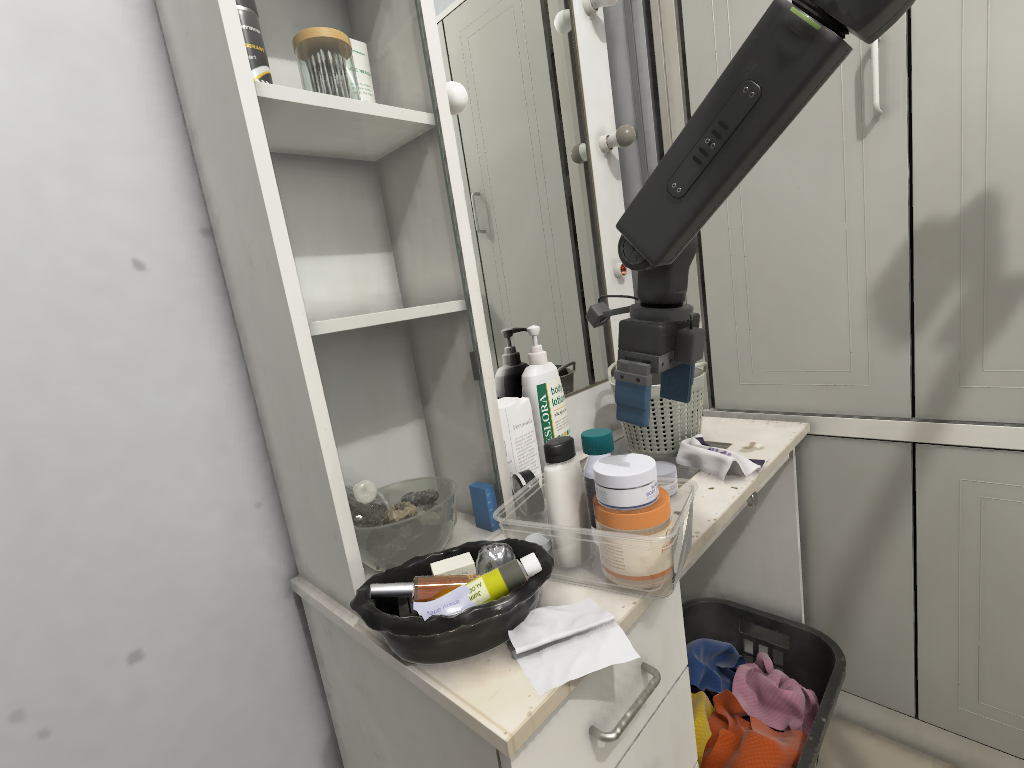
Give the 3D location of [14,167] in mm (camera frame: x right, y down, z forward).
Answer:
(-544, -237, 539)

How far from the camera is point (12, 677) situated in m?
0.544

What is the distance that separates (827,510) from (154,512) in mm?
1264

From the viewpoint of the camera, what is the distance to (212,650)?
26.88 inches

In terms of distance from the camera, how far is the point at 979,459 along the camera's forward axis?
0.906 m

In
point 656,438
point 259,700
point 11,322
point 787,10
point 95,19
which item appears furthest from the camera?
point 656,438

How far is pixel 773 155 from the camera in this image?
1019 mm

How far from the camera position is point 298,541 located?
72.4 centimetres

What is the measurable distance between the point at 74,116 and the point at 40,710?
2.240 feet

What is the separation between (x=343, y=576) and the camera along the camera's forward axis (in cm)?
63.2

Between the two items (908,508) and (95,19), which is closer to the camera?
(95,19)

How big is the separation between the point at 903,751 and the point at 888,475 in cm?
64.4

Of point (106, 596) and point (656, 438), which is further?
point (656, 438)

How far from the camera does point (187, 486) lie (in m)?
0.659

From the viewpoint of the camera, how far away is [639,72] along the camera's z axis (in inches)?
46.33

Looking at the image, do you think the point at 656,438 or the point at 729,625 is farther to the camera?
the point at 729,625

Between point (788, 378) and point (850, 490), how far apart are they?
10.63 inches

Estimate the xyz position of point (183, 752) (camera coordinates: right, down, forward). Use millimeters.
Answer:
(-440, 493, 660)

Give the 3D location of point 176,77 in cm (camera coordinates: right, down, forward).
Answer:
(-42.9, -39.2, 63.1)

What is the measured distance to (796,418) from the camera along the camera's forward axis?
1100mm

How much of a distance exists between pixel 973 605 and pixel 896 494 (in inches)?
9.47

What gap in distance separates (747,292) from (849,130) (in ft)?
1.129

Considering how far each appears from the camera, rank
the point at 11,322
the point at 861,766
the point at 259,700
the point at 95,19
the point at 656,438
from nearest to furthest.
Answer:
the point at 11,322
the point at 95,19
the point at 259,700
the point at 656,438
the point at 861,766
